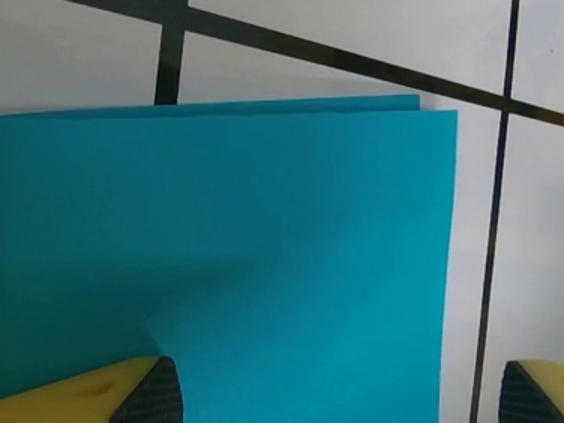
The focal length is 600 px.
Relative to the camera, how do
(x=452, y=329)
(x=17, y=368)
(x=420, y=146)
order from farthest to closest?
(x=452, y=329), (x=420, y=146), (x=17, y=368)

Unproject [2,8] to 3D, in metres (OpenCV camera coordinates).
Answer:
(-0.037, -0.027, 0.079)

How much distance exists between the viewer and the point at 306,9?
110 mm

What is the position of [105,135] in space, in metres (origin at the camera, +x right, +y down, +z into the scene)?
(-0.026, -0.011, 0.089)

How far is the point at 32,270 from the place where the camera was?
86 mm

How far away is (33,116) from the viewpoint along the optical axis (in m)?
0.084

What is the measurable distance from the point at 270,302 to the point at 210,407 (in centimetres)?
2.1

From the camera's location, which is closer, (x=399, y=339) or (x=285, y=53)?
(x=285, y=53)

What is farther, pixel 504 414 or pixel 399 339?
pixel 399 339

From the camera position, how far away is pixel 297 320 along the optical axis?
0.116 m

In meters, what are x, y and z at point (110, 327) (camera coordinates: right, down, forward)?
(-0.026, 0.017, 0.094)

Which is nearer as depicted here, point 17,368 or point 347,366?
point 17,368

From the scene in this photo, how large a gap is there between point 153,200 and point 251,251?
21 millimetres

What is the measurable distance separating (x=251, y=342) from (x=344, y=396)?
29 millimetres

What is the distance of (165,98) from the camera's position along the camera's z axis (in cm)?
9.5

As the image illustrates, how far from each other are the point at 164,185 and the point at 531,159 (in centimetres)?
11.7

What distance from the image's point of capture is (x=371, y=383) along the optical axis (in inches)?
5.15

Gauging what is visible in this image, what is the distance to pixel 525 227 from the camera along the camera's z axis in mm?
170

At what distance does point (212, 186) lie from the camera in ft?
0.330

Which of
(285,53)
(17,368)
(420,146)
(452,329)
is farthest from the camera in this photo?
(452,329)

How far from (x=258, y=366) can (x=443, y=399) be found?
0.066m

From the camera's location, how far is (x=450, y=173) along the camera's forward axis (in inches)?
5.47
